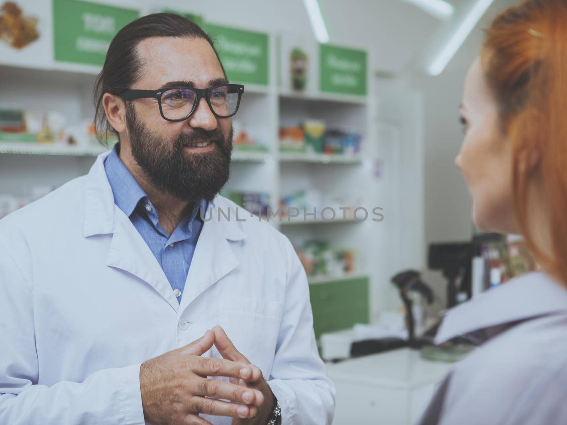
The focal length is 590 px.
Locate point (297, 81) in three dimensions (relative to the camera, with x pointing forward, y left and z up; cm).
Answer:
(405, -9, 90)

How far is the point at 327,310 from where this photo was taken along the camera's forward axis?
13.9 ft

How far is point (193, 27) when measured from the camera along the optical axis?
1.50 m

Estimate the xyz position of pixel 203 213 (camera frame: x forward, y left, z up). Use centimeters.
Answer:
(151, 20, 0)

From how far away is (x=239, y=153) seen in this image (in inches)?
148

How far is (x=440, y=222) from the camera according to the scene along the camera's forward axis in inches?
244

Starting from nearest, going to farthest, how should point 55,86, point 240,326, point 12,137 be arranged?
point 240,326, point 12,137, point 55,86

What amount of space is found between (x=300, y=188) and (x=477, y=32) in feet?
8.40

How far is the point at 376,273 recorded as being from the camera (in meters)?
4.64

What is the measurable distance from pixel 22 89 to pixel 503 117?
3.27 m

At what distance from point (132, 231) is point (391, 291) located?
4108 mm

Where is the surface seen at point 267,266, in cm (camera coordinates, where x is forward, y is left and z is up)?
(149, 4, -14)

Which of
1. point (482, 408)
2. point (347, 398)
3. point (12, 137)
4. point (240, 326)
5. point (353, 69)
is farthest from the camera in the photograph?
point (353, 69)

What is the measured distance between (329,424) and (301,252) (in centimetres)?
285

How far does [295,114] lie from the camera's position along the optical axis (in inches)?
185

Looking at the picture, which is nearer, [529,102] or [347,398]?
[529,102]

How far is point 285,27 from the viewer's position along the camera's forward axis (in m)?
4.77

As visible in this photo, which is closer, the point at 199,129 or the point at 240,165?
the point at 199,129

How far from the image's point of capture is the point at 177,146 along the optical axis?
141 centimetres

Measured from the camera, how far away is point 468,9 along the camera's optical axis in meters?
5.42

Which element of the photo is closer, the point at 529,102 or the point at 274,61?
the point at 529,102

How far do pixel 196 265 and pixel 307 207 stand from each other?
300 centimetres

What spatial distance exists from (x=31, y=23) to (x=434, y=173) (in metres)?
4.32
